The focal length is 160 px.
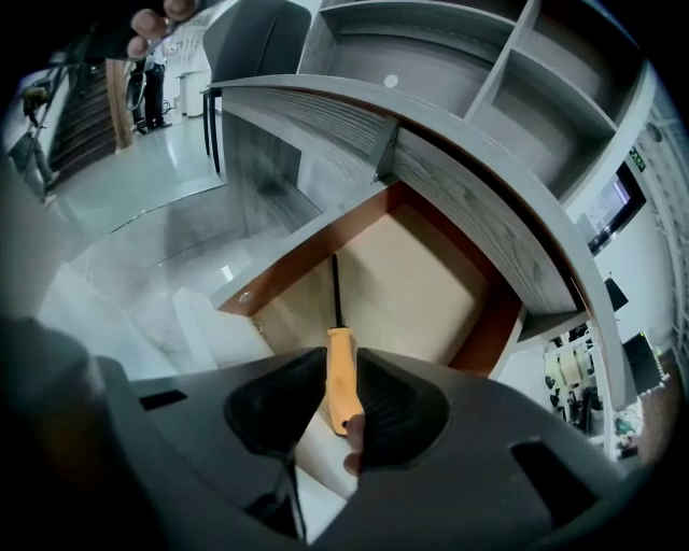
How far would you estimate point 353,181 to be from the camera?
156 millimetres

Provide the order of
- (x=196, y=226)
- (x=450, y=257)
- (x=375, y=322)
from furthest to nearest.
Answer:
(x=196, y=226)
(x=450, y=257)
(x=375, y=322)

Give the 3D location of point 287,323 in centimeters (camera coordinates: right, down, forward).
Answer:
(-5.5, 5.2, 15.5)

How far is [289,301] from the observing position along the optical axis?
0.532 feet

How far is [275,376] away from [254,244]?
92.0 centimetres

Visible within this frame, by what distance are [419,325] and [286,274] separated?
0.143m

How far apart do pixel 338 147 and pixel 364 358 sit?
19.2cm

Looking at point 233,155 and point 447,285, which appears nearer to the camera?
point 447,285

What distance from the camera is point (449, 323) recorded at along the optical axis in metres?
0.156

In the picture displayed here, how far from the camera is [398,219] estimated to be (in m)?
0.200

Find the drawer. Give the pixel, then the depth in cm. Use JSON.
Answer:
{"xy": [425, 284], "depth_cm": 17.1}

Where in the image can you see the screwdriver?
(339, 379)

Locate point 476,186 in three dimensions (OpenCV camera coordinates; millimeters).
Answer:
(96, -62, 89)

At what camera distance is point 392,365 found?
70 mm

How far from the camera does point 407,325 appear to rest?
157 mm

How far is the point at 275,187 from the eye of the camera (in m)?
0.699

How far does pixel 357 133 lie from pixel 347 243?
4.52 inches

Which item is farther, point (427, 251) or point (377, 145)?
point (427, 251)

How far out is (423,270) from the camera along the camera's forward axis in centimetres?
17.7
